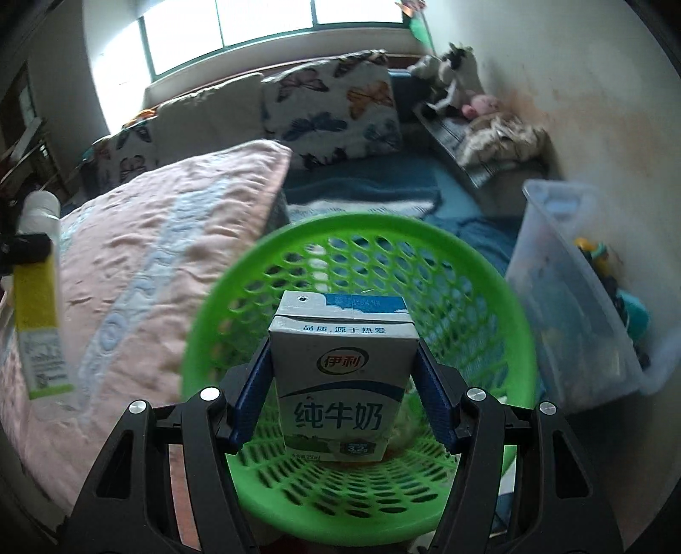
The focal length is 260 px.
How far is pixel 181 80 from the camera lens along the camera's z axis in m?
1.27

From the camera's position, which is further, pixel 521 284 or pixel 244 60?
pixel 244 60

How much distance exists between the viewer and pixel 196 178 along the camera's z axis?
1.307 ft

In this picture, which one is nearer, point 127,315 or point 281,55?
point 127,315

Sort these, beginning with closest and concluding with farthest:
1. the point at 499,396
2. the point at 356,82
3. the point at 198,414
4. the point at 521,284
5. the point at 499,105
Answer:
the point at 198,414 → the point at 499,396 → the point at 521,284 → the point at 499,105 → the point at 356,82

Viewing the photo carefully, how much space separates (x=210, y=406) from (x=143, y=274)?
27.6cm

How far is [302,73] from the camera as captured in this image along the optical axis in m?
0.84

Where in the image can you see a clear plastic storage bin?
(575, 298)

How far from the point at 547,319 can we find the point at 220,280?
526 mm

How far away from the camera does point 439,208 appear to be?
75.7cm

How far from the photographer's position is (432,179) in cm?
88.1

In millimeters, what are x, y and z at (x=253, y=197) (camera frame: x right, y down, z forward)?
(-120, -103, 326)

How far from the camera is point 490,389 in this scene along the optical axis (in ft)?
0.60

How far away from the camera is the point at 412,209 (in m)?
0.74

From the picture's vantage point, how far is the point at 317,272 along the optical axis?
0.28 meters

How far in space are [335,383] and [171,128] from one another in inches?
53.43

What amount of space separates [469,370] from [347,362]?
0.18m

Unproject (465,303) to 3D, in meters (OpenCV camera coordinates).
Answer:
(0.118, 0.027, 0.233)

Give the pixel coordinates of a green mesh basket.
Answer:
[468, 272]
